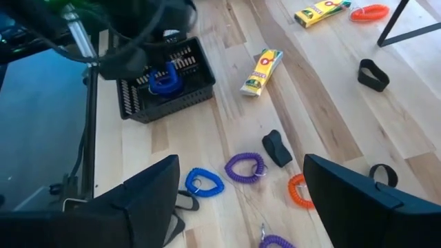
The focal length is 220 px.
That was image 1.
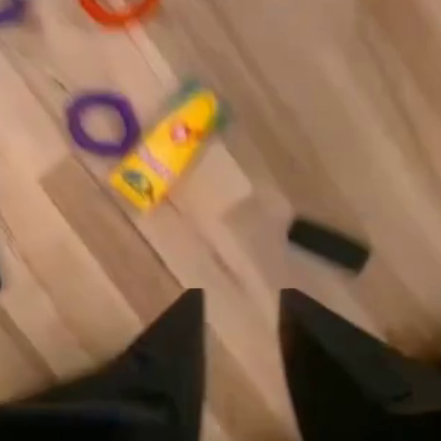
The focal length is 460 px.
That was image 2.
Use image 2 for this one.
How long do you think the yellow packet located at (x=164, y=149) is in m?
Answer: It's about 0.099 m long.
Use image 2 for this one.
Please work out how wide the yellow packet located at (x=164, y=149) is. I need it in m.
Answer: About 0.039 m.
